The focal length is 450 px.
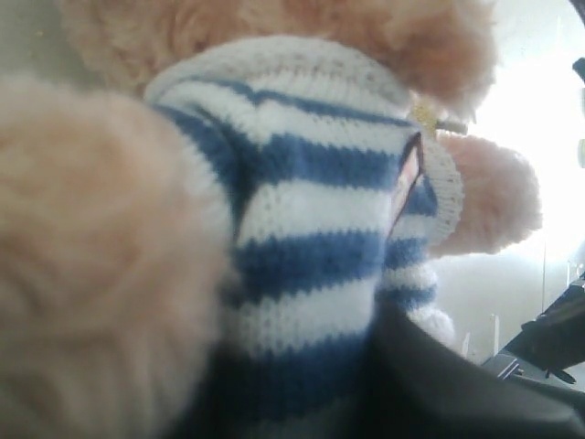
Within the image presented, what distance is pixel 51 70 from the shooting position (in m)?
0.167

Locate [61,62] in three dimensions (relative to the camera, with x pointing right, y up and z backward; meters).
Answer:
(-0.085, 0.051, -0.169)

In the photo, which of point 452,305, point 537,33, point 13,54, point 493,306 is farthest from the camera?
point 537,33

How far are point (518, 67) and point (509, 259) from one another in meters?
0.291

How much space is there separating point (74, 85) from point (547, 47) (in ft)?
2.968

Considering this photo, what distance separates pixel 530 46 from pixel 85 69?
76.6 cm

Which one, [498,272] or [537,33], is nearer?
[498,272]

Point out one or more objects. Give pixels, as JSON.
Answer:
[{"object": "teddy bear", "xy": [311, 229]}]

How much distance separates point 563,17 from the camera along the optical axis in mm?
969

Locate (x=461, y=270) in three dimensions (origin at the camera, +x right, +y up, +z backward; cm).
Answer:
(19.3, -8.0, -51.1)

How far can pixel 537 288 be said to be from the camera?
79.0 centimetres

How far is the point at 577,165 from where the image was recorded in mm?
1114

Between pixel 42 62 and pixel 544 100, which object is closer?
pixel 42 62

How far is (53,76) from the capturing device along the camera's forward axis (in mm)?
167

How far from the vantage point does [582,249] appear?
1175 mm

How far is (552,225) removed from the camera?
886 mm

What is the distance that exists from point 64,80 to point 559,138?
1007 mm

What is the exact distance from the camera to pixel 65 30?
0.168 meters
